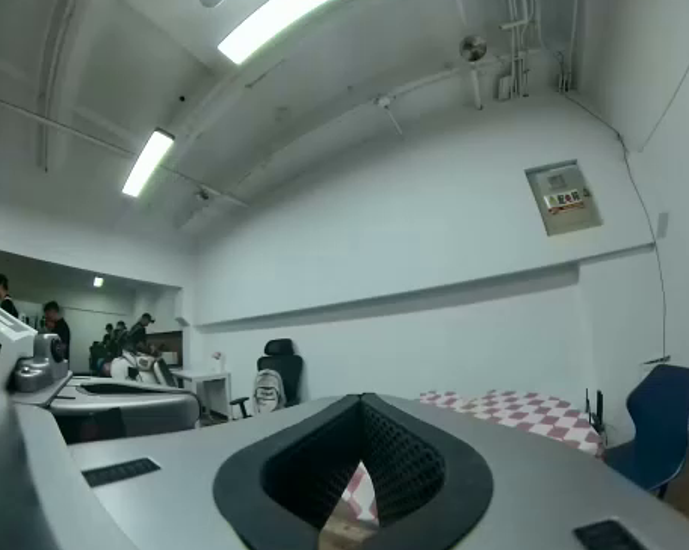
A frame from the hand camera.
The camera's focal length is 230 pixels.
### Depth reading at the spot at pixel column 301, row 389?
2.10 m

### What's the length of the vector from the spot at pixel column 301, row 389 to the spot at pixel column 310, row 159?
2.36 m

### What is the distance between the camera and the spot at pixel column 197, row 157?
2.26 m

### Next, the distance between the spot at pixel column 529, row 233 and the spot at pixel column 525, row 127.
0.96 m

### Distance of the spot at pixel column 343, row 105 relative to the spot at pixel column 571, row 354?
2.69 m

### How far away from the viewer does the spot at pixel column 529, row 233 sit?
1.25 m

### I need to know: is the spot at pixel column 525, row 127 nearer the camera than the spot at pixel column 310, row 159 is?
yes

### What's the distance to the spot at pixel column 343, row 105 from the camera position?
1.78 m

